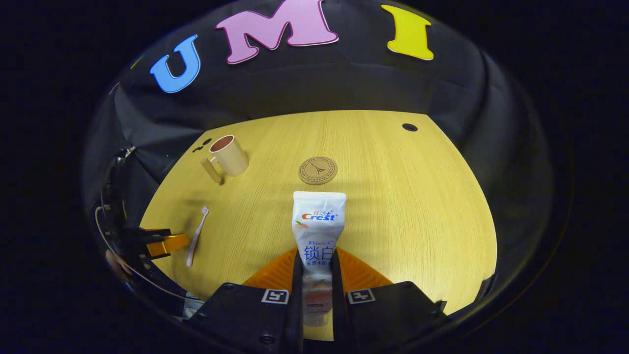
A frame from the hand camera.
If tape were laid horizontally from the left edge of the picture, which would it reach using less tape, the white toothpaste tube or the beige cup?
The beige cup.
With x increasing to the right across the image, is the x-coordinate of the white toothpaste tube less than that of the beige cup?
No.
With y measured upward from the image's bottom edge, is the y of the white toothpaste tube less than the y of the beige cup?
Yes.
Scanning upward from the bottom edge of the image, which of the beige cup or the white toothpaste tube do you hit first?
The white toothpaste tube.
